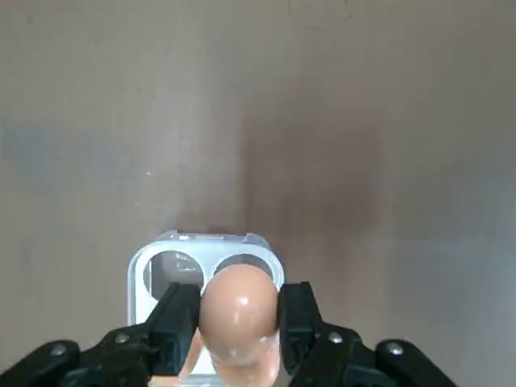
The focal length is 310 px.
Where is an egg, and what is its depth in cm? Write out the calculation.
Position in the image: (237, 314)
Opposite edges: (238, 264), (238, 364)
Span in pixels = 364 - 264 = 100 px
True span ≈ 4.0 cm
Depth = focal length * true span / span in pixels = 310 * 4.0 / 100 = 12.4 cm
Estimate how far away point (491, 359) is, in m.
0.266
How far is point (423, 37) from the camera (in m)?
0.223
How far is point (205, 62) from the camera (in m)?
0.215
